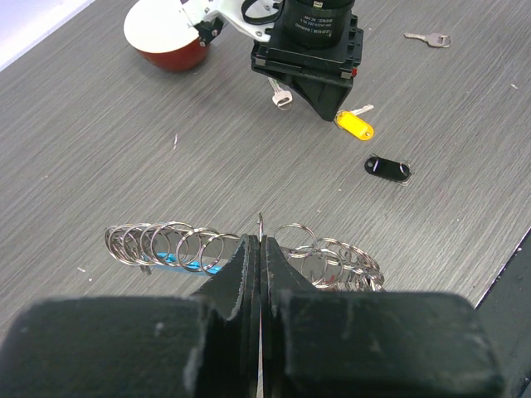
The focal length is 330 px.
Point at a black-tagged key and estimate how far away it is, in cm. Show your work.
Pixel: (397, 172)
Edges: (366, 161), (410, 176)
Apparent span = sqrt((410 - 366)**2 + (176 - 161)**2) = 46 px
True span ~ 5.0 cm
Distance = focal length * true span / apparent span = 330 * 5.0 / 46 = 35.9 cm
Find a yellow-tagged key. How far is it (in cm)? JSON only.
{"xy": [349, 122], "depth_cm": 39.2}
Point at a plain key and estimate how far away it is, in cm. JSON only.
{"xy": [437, 41], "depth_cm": 42.9}
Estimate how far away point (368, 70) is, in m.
0.424
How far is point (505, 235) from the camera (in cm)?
32.7
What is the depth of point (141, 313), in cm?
3.3
